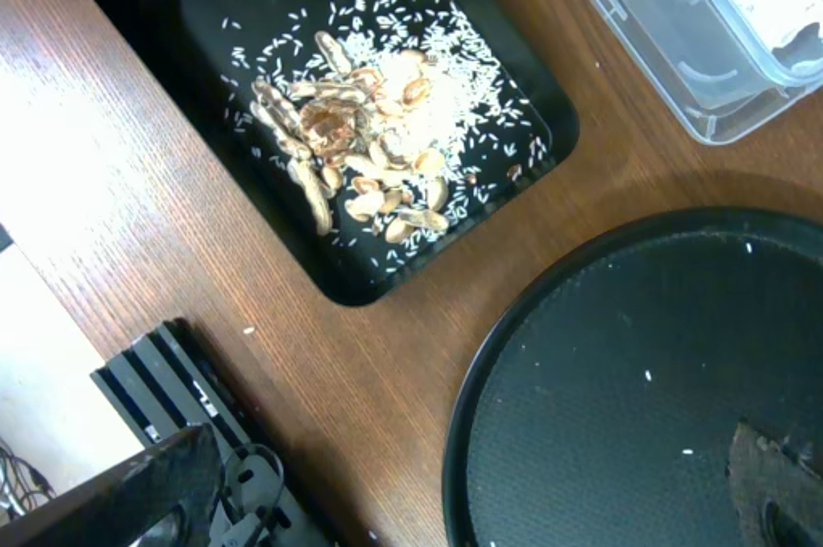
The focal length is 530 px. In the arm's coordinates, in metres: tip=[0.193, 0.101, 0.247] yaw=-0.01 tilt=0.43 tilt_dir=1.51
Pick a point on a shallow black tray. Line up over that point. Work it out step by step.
Shallow black tray: pixel (723, 317)
Where the gripper would land: (468, 306)
Error right in the picture ~ 0.176 m
Error up in the picture ~ -0.007 m
Picture right, in the arm's axes = (cos(yaw), sin(yaw)) = (cos(-0.01), sin(-0.01)) = (1.000, -0.010)
Picture up, in the arm's axes = (-sin(yaw), cos(yaw)) = (0.010, 1.000)
Move = error right * picture right + error up * picture up = 0.176 * (1.000, -0.010) + (-0.007) * (0.010, 1.000) = (0.176, -0.009) m
Target = tip + move = (0.193, 0.101) + (0.176, -0.009) = (0.369, 0.092) m
Length of the move = sqrt(0.176**2 + (-0.009)**2) = 0.176 m
Lined up before moving (within 0.02 m)? 0.176 >= 0.02, so no
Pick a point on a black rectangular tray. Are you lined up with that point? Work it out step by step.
Black rectangular tray: pixel (186, 16)
Where the gripper would land: (468, 306)
Error right in the picture ~ -0.189 m
Error up in the picture ~ 0.191 m
Picture right, in the arm's axes = (cos(yaw), sin(yaw)) = (cos(-0.01), sin(-0.01)) = (1.000, -0.010)
Picture up, in the arm's axes = (-sin(yaw), cos(yaw)) = (0.010, 1.000)
Move = error right * picture right + error up * picture up = -0.189 * (1.000, -0.010) + 0.191 * (0.010, 1.000) = (-0.187, 0.193) m
Target = tip + move = (0.193, 0.101) + (-0.187, 0.193) = (0.006, 0.294) m
Length of the move = sqrt((-0.187)**2 + 0.193**2) = 0.269 m
Lined up (within 0.02 m)? 0.269 >= 0.02, so no
